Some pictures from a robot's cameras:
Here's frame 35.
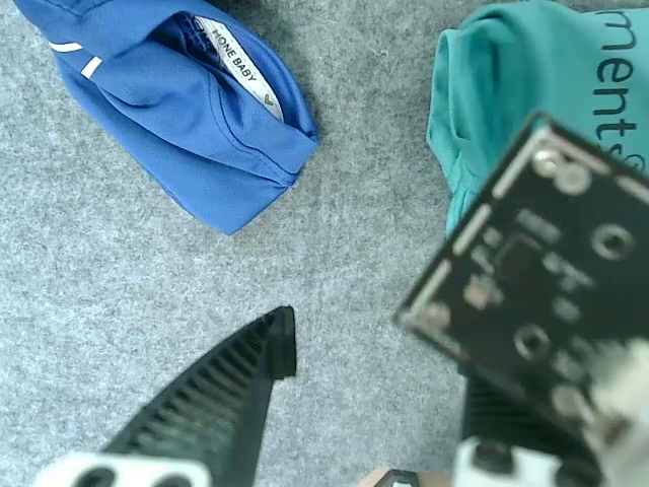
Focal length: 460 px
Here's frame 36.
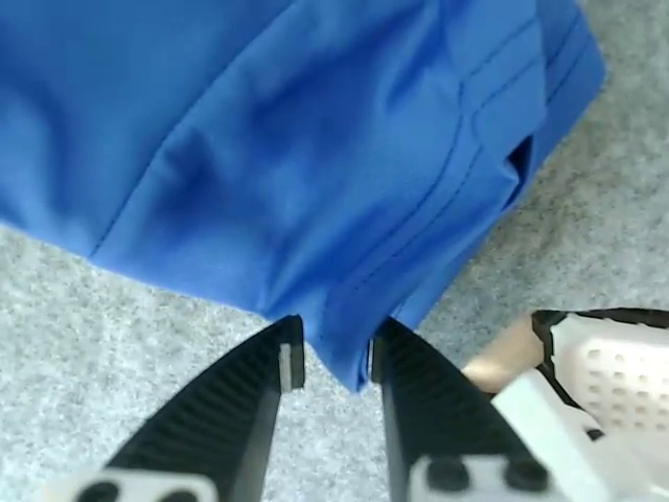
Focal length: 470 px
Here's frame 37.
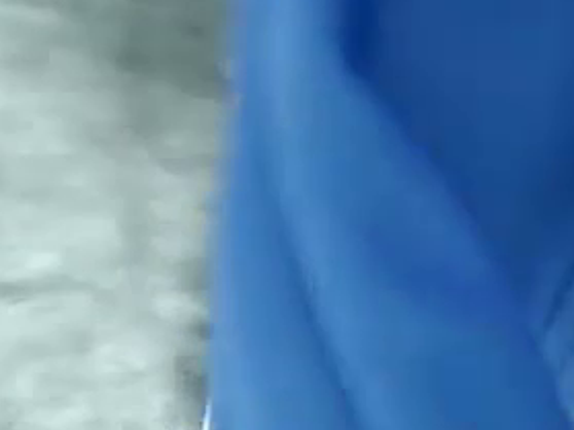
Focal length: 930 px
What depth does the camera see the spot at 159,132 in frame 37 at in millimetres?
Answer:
About 143 mm.
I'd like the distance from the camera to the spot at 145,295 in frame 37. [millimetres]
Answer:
About 155 mm.
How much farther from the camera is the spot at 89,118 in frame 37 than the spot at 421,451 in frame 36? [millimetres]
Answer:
59 mm.
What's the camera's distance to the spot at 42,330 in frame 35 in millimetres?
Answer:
About 235 mm.
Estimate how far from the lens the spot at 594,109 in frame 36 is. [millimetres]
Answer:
About 135 mm.
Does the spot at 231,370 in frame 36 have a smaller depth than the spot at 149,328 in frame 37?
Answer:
Yes.
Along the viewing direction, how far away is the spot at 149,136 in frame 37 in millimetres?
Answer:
About 143 mm.
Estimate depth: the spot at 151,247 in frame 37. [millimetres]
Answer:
About 152 mm.
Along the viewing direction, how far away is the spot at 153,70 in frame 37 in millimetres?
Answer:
About 138 mm.
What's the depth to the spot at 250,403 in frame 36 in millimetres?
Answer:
About 96 mm.
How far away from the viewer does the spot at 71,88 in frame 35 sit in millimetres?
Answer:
About 193 mm.
